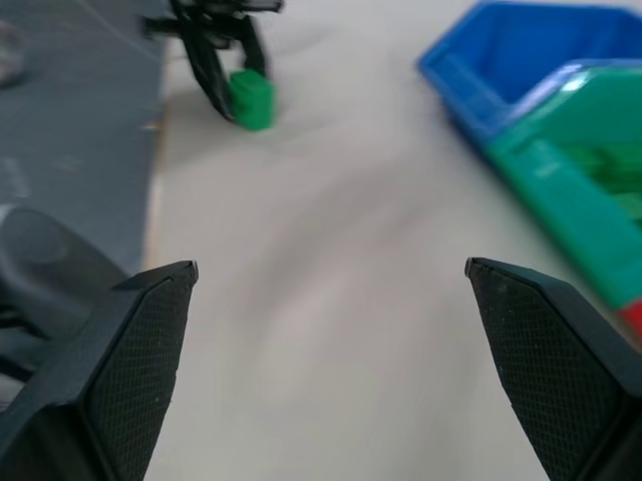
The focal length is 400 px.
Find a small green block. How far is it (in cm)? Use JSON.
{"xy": [251, 89], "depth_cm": 26.2}
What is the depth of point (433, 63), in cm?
30.4
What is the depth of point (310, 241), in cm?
21.6
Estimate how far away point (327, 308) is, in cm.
18.6
